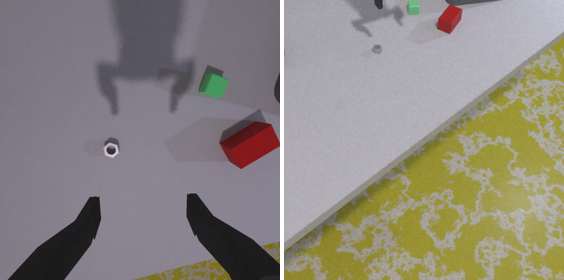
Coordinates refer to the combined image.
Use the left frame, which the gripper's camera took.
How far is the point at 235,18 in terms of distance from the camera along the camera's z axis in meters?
0.233

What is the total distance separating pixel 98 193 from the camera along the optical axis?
0.911ft

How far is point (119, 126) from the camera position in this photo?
10.12 inches

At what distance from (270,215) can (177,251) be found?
0.162 meters

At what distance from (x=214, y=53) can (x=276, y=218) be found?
27.8 centimetres

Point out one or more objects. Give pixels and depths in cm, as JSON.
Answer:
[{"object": "cube", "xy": [214, 86], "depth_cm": 22.7}, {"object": "nut", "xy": [109, 153], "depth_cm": 25.8}, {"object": "block", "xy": [250, 144], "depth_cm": 23.6}]

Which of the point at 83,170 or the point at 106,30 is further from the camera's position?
the point at 83,170

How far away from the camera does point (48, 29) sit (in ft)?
0.747

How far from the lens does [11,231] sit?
0.937ft

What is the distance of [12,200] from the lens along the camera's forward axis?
0.901ft

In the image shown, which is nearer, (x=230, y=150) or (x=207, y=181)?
(x=230, y=150)

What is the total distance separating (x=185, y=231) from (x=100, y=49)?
29.6 centimetres

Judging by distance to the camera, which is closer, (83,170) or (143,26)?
(143,26)

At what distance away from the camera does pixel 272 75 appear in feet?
0.821

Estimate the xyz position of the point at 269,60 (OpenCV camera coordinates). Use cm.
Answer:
(17.3, -10.6, 24.6)

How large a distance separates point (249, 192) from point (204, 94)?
0.556 feet

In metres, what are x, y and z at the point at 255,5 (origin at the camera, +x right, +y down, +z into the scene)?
(0.145, -0.168, 0.231)

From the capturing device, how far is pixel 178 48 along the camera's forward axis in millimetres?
238
